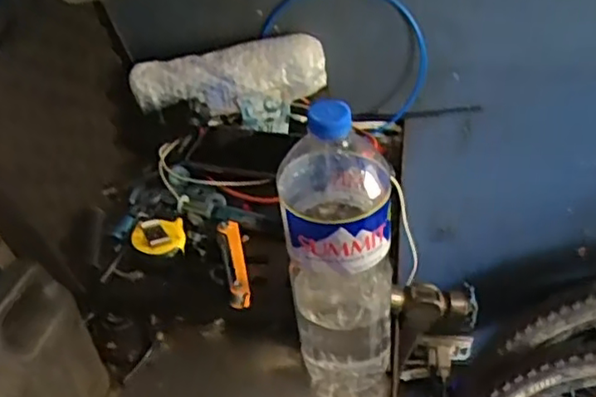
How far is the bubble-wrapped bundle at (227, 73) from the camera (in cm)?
84.6
